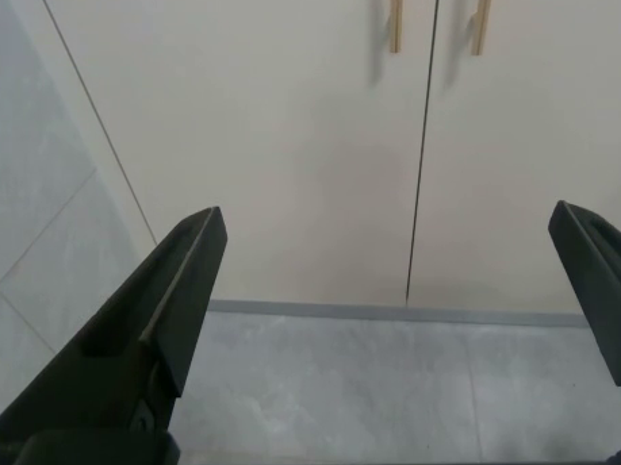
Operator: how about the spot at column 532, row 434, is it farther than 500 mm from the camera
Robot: Yes
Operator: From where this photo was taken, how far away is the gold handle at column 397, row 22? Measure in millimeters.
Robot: 443 mm, roughly.
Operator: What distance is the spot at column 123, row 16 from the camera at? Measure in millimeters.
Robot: Looks like 490 mm.
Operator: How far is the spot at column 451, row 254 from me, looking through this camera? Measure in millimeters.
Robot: 683 mm, roughly.
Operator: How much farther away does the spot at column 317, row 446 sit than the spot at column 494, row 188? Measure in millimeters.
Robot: 116 mm.
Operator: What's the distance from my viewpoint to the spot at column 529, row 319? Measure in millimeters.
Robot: Maybe 791 mm.
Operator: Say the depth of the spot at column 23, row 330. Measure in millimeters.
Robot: 524 mm, roughly.
